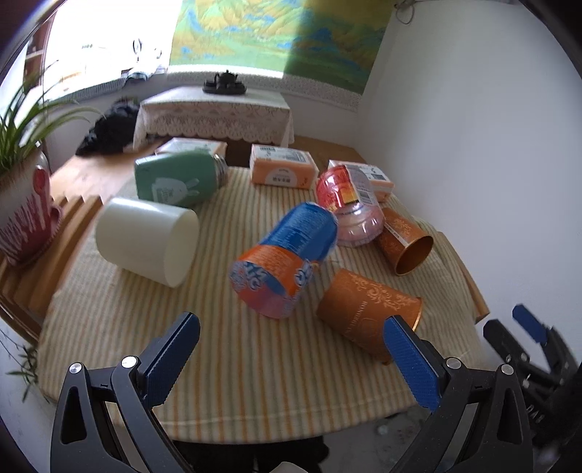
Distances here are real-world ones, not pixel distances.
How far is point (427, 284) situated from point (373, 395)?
19.9cm

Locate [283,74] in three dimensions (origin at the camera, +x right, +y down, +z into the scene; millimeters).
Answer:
(-66, -1223, 1239)

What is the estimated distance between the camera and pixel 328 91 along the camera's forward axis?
1361 mm

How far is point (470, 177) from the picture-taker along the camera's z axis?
70.5 cm

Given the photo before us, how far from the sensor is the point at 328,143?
165.7 centimetres

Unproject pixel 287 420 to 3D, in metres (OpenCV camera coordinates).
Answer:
(-0.004, 0.141, 0.143)

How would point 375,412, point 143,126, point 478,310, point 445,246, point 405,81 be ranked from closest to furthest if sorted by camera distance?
point 375,412
point 478,310
point 445,246
point 143,126
point 405,81

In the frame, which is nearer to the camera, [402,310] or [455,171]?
[402,310]

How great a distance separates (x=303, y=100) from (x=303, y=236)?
1.613 m

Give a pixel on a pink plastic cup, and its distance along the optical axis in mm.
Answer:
(349, 203), 259 mm

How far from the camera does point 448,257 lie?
38.1 cm

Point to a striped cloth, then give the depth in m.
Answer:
(254, 364), 0.173 m

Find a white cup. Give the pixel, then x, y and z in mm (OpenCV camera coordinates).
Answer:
[146, 238], at (-121, -8, 156)

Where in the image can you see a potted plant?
(26, 203)

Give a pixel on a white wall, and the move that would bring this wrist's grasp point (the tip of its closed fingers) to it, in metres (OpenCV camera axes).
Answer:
(473, 145), offset (0.793, -0.482, 0.535)

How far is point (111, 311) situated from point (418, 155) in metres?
1.355

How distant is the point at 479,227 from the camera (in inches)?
26.62

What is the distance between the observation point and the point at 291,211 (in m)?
0.238

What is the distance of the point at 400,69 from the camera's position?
103.9 centimetres

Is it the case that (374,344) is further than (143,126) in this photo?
No

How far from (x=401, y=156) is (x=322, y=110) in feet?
2.381

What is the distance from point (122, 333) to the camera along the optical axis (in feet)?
0.499

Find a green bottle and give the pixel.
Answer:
[178, 178]
